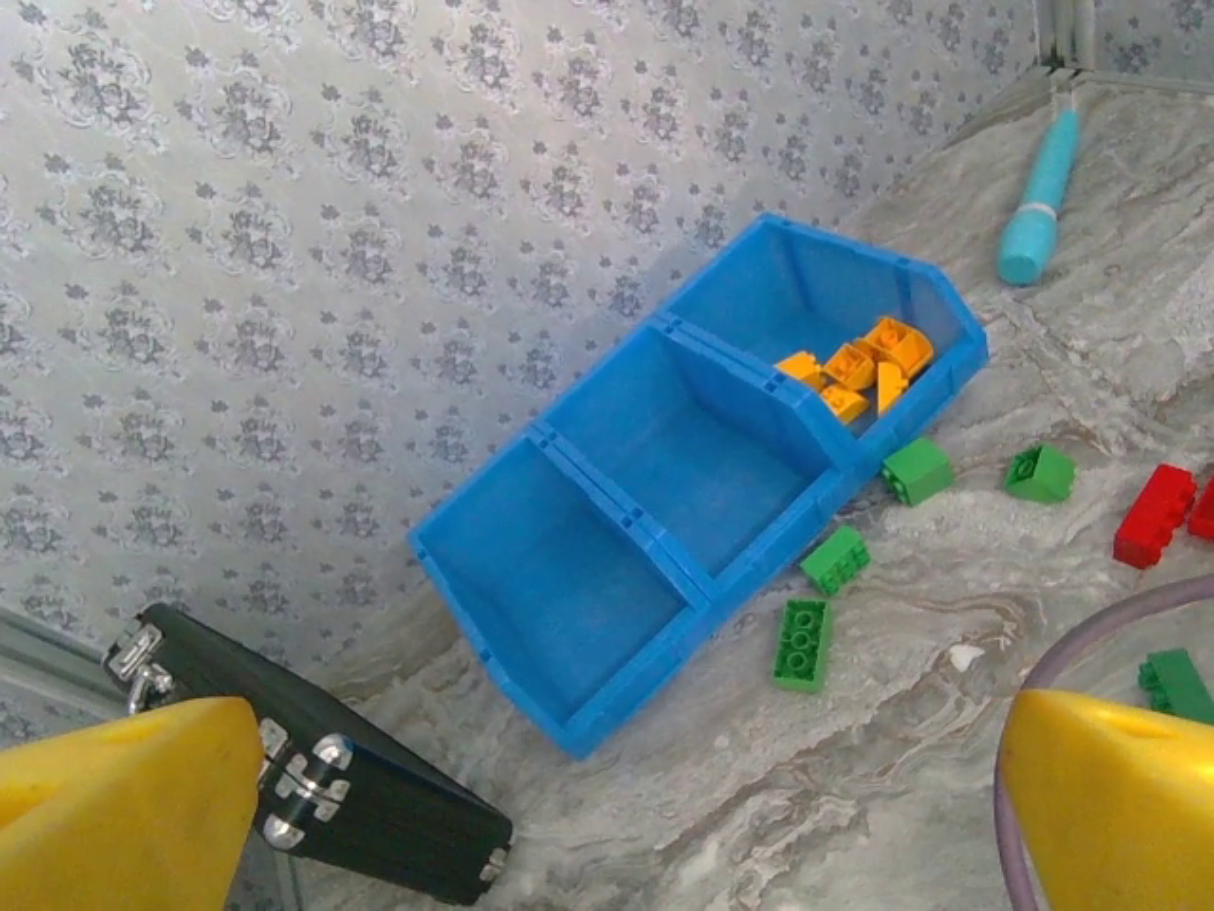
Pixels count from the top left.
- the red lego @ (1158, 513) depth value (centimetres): 47.1
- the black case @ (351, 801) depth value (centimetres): 43.1
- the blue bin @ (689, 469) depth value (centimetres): 70.9
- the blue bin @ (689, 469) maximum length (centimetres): 45.5
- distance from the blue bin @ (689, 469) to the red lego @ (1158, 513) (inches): 14.4
